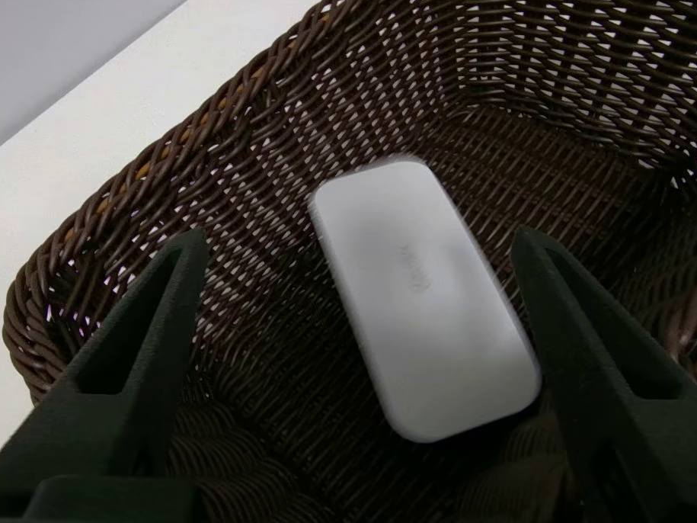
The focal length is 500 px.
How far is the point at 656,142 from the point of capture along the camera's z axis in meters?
0.286

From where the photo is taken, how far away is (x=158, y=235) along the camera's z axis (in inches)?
9.43

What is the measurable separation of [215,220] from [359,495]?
15.4 centimetres

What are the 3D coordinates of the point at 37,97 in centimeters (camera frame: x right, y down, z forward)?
(-25.7, -13.5, 39.1)

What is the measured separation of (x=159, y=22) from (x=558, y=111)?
13.60 inches

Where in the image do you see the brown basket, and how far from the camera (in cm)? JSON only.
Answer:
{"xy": [142, 184], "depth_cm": 22.1}

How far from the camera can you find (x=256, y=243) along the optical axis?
0.287m

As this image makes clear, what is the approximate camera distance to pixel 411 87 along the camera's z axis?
0.315m

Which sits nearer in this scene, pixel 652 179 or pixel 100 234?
pixel 100 234

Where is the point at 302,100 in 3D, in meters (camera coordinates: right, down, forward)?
(-0.025, -0.086, 0.264)

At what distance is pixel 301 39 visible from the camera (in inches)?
9.76

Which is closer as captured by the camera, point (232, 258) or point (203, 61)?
point (232, 258)

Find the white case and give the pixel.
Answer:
(424,299)

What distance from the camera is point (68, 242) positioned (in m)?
0.207

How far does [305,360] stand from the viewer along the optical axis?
26.8 cm

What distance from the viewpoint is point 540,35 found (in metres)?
0.294

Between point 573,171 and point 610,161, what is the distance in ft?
0.072

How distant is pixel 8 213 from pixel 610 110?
0.405 m

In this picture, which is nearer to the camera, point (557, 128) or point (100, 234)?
point (100, 234)
